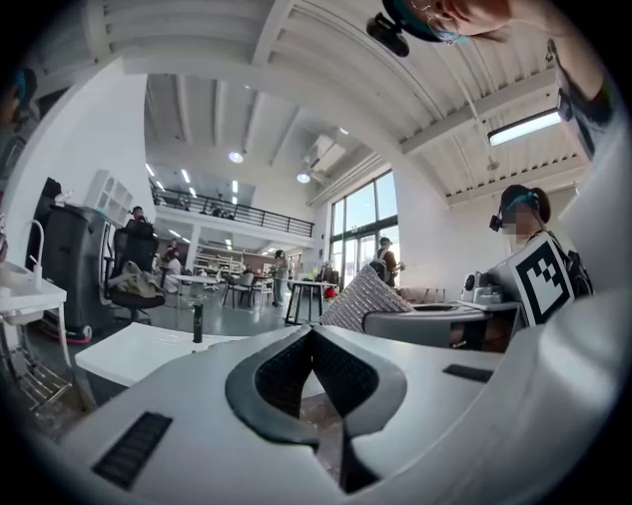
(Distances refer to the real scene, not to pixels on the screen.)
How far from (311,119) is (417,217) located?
4.402m

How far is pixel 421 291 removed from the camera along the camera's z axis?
2578 mm

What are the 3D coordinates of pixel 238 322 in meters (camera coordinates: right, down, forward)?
(-1.158, 1.067, 1.989)

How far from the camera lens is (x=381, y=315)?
12.4cm

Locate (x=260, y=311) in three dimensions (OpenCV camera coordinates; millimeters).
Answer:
(-1111, 1198, 2797)

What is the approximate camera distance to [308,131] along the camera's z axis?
4.459 metres

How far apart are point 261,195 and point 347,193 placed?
12.710 ft

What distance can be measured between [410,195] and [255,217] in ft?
18.872

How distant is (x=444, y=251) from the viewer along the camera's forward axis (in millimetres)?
2532

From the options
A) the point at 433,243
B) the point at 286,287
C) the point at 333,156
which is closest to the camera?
the point at 433,243

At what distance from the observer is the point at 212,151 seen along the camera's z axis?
16.075 ft

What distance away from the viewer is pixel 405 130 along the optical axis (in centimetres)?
136.7

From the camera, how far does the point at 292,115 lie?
3901mm

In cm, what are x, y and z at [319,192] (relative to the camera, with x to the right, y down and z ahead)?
(19.8, -288.2, 684.3)

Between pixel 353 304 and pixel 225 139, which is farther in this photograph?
pixel 225 139

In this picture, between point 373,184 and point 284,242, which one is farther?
point 284,242

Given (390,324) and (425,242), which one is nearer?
(390,324)

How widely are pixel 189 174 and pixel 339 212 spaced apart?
687.9 centimetres

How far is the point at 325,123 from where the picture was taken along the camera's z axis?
3991 mm

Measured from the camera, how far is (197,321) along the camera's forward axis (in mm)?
499

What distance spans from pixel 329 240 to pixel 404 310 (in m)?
6.440

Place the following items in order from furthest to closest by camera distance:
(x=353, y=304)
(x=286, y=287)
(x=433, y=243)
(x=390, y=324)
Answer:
(x=286, y=287)
(x=433, y=243)
(x=353, y=304)
(x=390, y=324)

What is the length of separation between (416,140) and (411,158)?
0.280 meters
